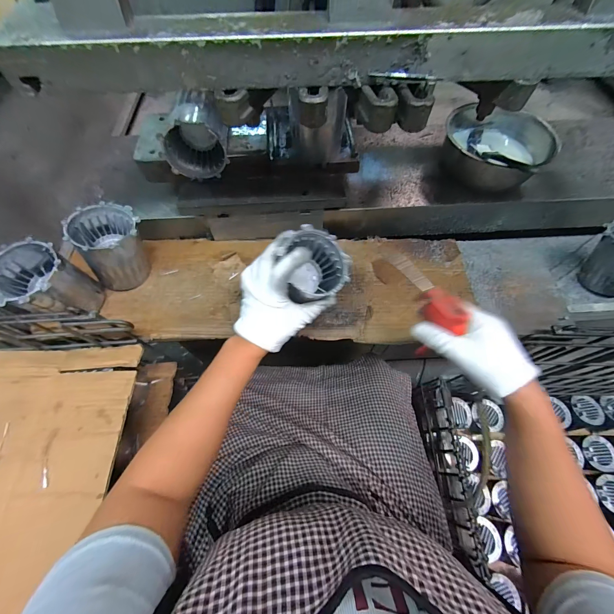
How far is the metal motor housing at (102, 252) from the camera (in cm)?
48.2
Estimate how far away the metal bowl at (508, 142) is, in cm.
54.3
